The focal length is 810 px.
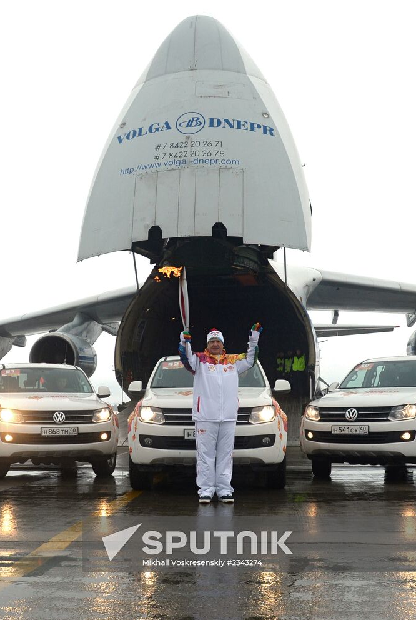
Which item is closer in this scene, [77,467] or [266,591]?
[266,591]

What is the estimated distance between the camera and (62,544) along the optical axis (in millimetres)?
5742

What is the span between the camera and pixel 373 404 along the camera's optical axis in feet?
32.5

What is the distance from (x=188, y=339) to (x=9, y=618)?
4.95 metres

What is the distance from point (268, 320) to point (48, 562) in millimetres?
13490

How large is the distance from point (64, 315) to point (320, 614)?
17.2 m

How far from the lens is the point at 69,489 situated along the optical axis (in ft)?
31.2

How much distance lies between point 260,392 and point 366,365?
259cm

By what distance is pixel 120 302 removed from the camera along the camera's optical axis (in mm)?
19766

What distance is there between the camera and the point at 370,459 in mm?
9727

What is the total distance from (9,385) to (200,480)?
4.20 metres

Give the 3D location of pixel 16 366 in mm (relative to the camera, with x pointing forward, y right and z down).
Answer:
(11969, -2832, 836)

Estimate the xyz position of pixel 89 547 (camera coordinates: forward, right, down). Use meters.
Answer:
(5.62, -0.83, 1.65)

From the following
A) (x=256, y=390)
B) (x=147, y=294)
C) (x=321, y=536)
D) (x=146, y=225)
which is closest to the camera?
(x=321, y=536)

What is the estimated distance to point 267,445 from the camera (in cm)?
902

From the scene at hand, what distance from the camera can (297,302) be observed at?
52.5 feet

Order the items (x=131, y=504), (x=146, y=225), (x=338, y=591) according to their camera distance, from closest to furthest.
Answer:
(x=338, y=591) < (x=131, y=504) < (x=146, y=225)

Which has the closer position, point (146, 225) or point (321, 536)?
point (321, 536)

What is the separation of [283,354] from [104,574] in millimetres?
12864

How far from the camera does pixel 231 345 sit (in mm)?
19359

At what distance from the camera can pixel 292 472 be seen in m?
11.7

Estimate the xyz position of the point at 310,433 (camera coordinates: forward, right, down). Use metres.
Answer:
(10.20, 1.30, 1.56)

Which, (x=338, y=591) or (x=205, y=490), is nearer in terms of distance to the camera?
(x=338, y=591)
